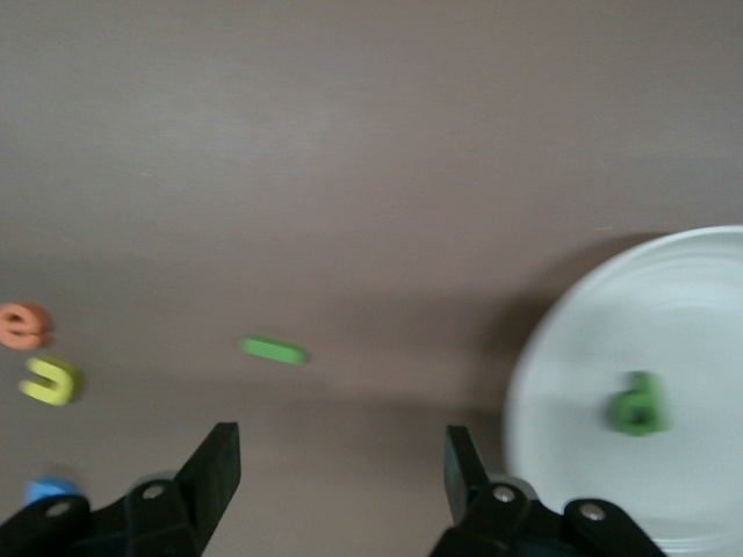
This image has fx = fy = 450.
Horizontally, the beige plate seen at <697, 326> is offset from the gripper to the right.
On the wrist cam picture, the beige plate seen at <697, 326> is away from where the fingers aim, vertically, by 2.8 centimetres up.
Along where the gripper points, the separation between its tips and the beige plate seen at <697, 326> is 6.9 centimetres.
